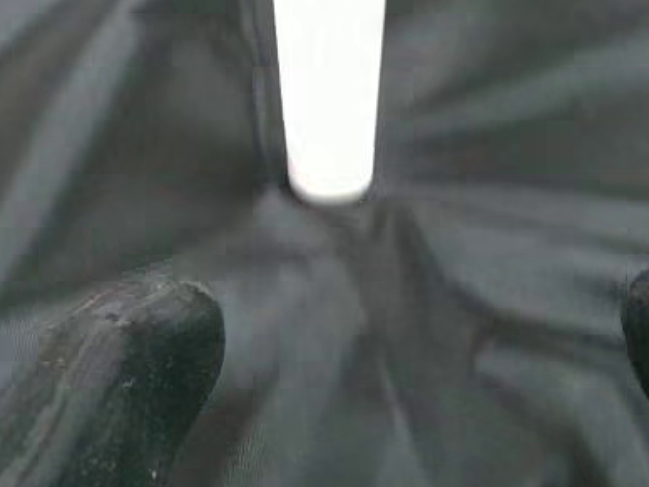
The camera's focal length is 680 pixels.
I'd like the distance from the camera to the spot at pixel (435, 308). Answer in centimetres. 15.0
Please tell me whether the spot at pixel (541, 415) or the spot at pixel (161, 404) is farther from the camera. spot at pixel (541, 415)
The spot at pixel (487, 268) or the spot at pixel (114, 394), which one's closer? spot at pixel (114, 394)
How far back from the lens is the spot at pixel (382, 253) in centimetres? 15.8
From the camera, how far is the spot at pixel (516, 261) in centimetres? 15.3
